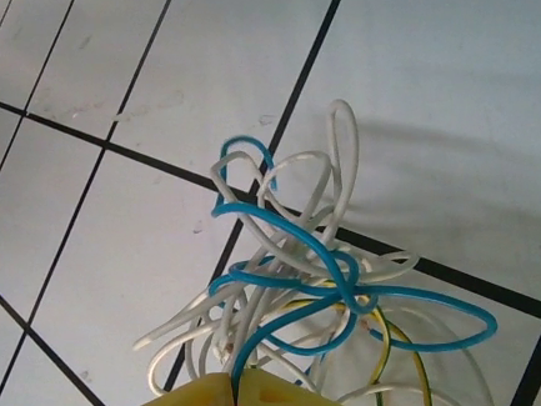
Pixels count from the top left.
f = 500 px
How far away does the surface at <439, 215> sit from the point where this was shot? About 0.142 meters.
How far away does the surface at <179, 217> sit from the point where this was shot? About 0.197 meters.
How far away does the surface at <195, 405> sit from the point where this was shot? About 0.075 meters.
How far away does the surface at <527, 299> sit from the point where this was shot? About 0.124 meters.
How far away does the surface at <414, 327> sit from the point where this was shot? About 0.136 meters.
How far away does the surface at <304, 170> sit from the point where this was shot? About 0.170 meters.
